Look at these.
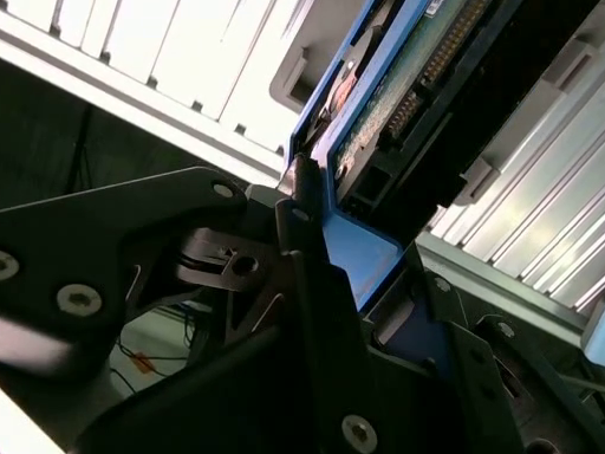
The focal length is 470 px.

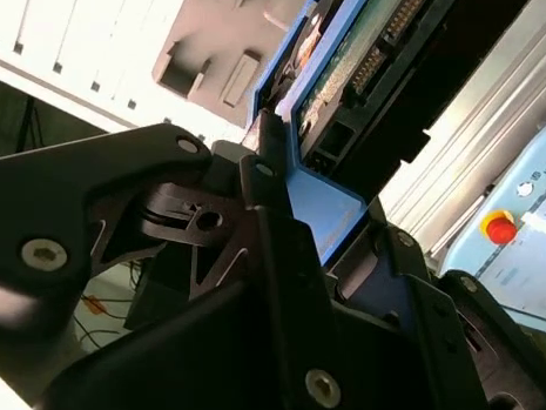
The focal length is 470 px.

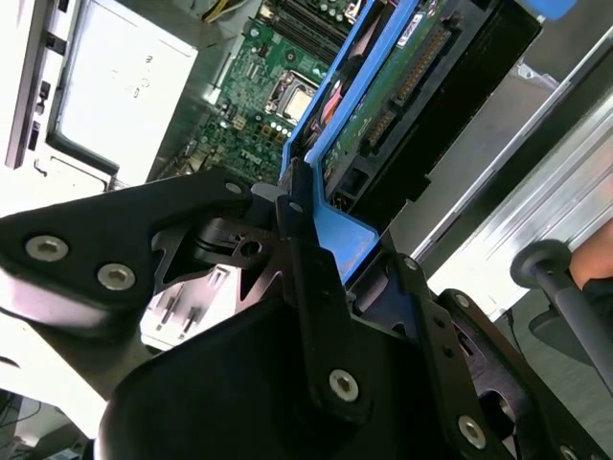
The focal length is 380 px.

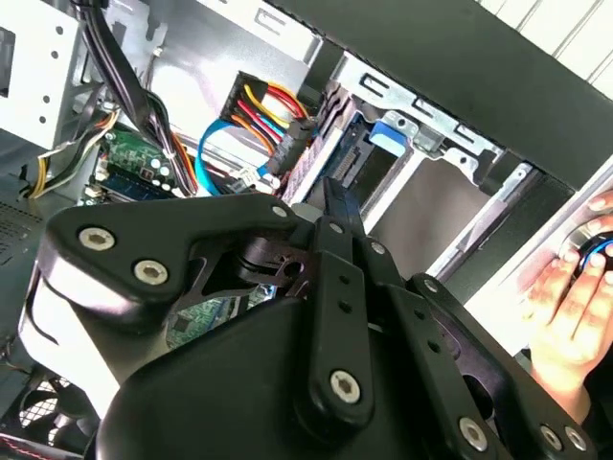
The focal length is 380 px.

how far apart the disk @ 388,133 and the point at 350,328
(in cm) 11.5 cm
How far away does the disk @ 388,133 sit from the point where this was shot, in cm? 17.0 cm
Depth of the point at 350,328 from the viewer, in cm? 7.8 cm
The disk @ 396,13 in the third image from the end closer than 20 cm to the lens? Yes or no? yes
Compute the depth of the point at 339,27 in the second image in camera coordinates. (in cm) 14.5 cm
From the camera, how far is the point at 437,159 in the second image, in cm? 51.3 cm
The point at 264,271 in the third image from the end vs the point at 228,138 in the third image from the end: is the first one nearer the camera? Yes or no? yes
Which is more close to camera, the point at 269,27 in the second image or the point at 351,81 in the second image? the point at 351,81 in the second image
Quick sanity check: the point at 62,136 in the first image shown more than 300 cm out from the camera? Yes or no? no
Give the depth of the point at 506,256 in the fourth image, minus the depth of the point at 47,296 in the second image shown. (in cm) 12.1 cm
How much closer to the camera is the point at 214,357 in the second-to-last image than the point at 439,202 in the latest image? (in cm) 19.4 cm
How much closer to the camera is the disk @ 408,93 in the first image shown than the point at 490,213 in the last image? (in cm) 6.0 cm
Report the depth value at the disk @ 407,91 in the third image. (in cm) 12.1 cm
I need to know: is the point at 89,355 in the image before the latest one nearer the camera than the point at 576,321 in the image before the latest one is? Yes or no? yes
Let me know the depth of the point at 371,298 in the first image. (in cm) 14.0 cm
